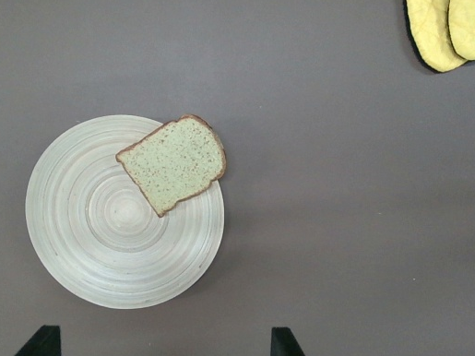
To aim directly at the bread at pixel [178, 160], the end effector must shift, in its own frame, up.
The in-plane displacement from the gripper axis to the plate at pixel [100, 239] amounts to 13.5 cm to the left and 3.7 cm down.
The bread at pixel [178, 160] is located 36.3 cm from the end effector's fingertips.
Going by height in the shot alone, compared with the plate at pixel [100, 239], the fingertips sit lower.
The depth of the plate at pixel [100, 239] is 57.4 cm.
